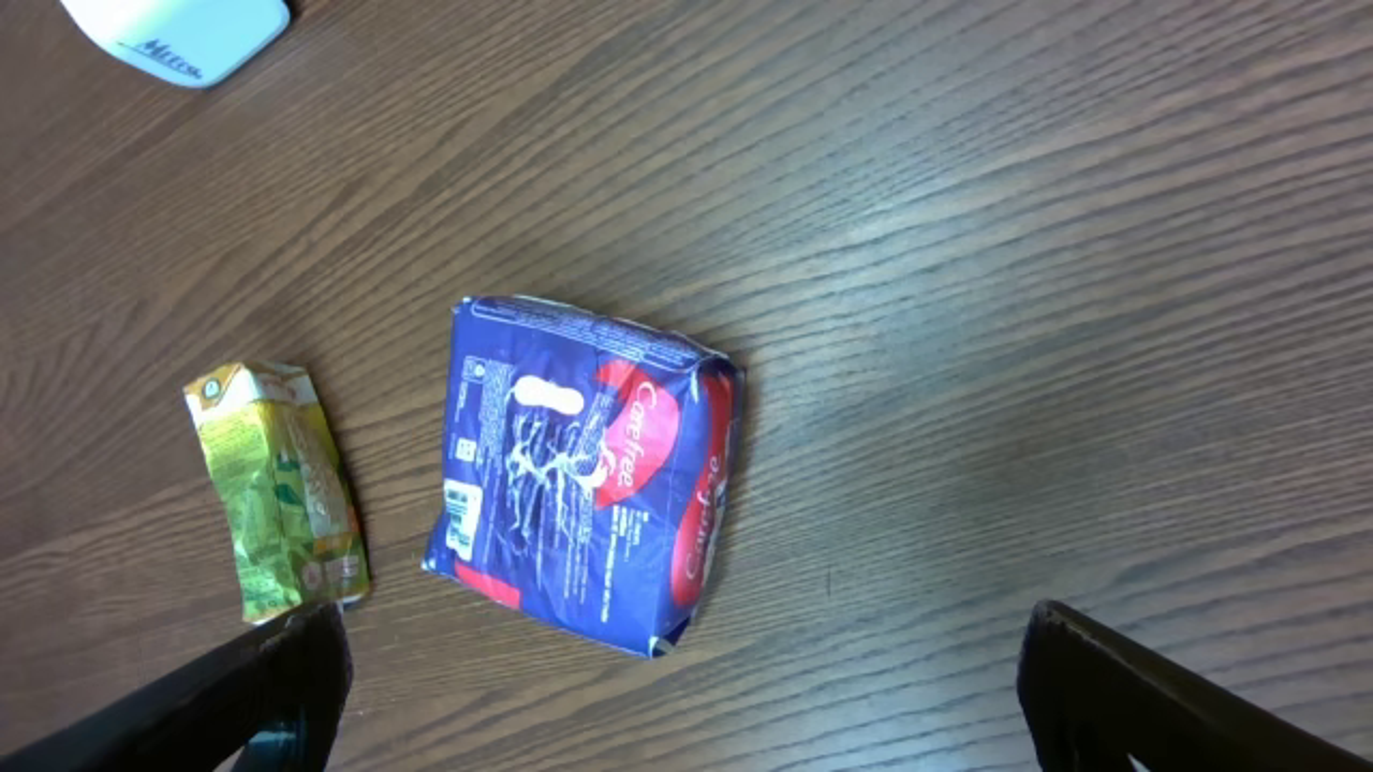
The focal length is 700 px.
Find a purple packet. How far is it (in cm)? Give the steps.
Location: (593, 410)
Endpoints: (538, 615), (612, 320)
Span in pixels = sqrt((612 - 538)**2 + (615 - 320)**2) = 304 px
Actual span ~ 12.5 cm
Distance = focal length * actual span / span in pixels = 700 * 12.5 / 304 = 28.8 cm
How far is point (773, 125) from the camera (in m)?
0.300
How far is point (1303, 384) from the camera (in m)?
0.245
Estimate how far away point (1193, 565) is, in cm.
26.0
